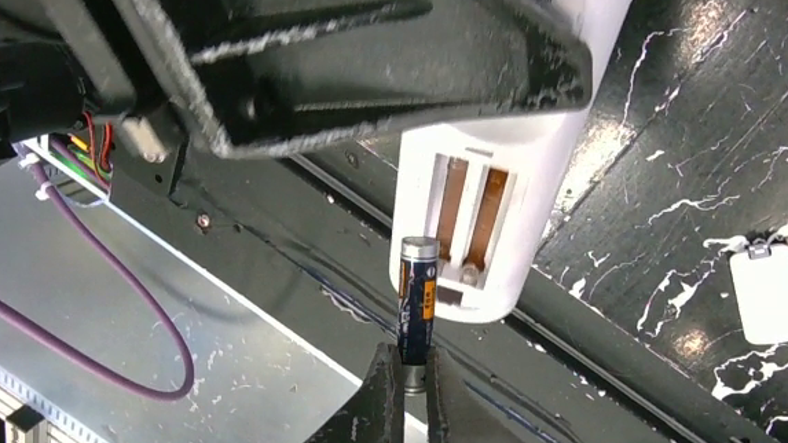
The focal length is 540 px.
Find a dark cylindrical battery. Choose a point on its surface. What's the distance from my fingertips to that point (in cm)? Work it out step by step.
Where the fingertips would meet: at (423, 360), depth ~ 14.9 cm
Dark cylindrical battery: at (420, 251), depth ~ 13.4 cm
Forward = object depth - fingertip depth = 13.4 - 14.9 = -1.5 cm
Right of the fingertips ~ -0.1 cm
Down from the fingertips ~ -2.9 cm
Total distance = sqrt(forward**2 + right**2 + down**2) = sqrt((-1.5)**2 + (-0.1)**2 + (-2.9)**2) = 3.3 cm
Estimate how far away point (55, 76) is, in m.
0.330
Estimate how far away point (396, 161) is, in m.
0.317
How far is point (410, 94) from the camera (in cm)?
11.6
